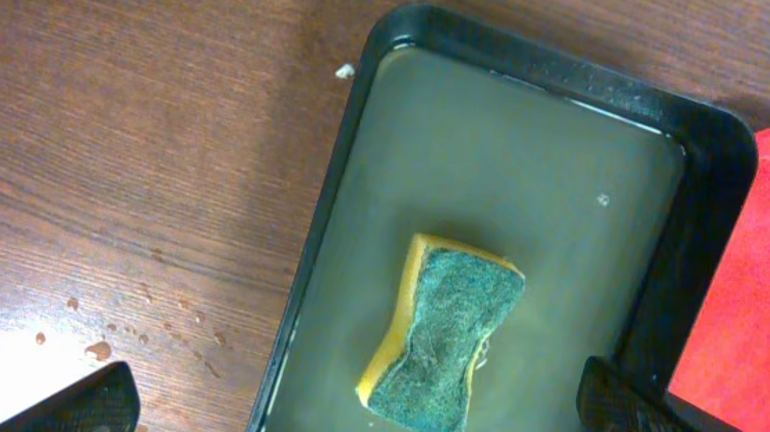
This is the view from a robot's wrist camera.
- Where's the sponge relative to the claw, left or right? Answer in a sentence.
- Relative to my fingers, the sponge is on my right.
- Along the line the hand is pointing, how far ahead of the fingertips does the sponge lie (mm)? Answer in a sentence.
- The fingertips would draw level with the sponge after a forward move of 102 millimetres.
